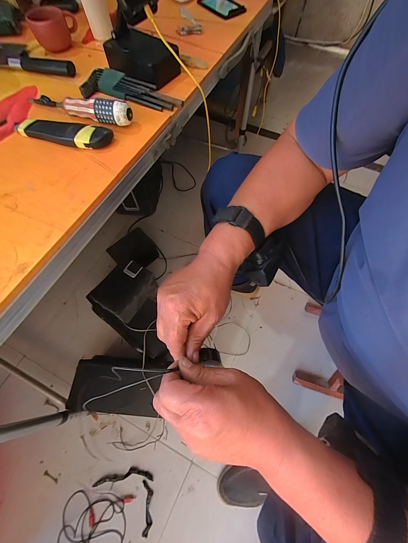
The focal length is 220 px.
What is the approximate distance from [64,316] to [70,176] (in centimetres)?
60.5

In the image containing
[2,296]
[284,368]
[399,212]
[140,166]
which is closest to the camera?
[399,212]

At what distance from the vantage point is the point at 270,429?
189 millimetres

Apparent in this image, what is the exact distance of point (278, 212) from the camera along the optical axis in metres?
0.280

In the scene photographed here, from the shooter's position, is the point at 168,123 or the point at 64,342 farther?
the point at 64,342

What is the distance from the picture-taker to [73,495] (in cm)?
56.8

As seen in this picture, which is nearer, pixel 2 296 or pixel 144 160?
pixel 2 296

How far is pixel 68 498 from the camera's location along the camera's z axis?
565 mm

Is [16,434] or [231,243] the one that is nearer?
[231,243]

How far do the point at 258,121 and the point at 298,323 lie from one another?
0.975 meters

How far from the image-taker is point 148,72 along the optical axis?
38.5 centimetres

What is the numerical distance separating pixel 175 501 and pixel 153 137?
82.5 centimetres

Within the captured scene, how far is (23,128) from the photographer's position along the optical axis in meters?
0.337

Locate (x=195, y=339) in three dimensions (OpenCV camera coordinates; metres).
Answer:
(-0.010, 0.079, 0.262)

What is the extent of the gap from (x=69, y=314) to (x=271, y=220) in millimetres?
756

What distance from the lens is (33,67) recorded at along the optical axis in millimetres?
403

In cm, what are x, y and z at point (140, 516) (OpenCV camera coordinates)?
(-15.7, 60.8, 55.6)

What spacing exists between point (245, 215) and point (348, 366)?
0.251m

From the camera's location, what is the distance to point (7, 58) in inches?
16.22

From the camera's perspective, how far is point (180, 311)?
23.8cm

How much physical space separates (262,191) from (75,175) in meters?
0.257

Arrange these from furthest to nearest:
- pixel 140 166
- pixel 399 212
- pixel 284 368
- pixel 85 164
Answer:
1. pixel 284 368
2. pixel 140 166
3. pixel 85 164
4. pixel 399 212

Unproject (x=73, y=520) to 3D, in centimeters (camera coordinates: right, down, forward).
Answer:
(-31.6, 60.6, 54.6)
